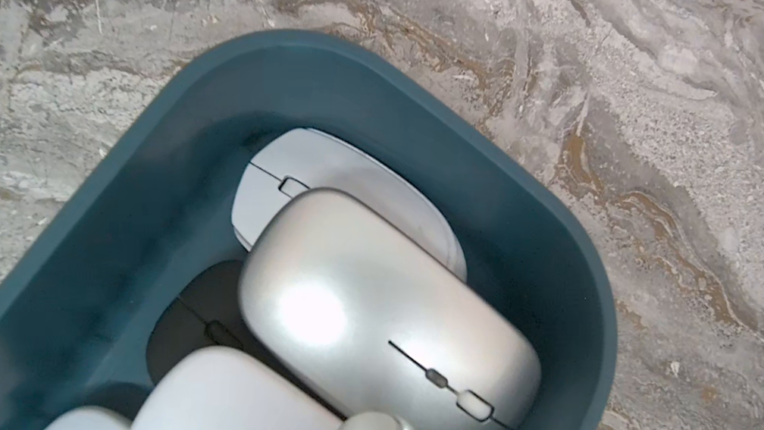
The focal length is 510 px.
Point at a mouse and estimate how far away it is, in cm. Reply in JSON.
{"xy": [371, 321], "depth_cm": 16.8}
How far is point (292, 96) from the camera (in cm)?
18.7
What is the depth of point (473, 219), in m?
0.204
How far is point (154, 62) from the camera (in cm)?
21.6
